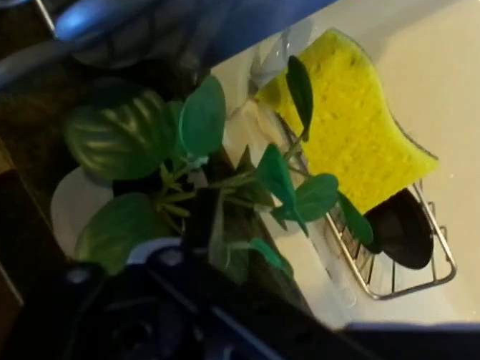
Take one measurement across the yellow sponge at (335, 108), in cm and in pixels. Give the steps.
Physical size: about 11.3 cm
Edge pixels: (300, 55), (393, 194)
Apparent size = sqrt((393 - 300)^2 + (194 - 55)^2) = 167 px
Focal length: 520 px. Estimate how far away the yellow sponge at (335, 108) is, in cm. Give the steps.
Distance = focal length * physical size / apparent size = 520 * 11.3 / 167 = 35.2 cm
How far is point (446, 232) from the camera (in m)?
0.527
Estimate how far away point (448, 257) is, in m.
0.378
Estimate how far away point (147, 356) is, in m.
0.114
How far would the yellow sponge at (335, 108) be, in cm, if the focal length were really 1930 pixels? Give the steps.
Distance = focal length * physical size / apparent size = 1930 * 11.3 / 167 = 130.6 cm
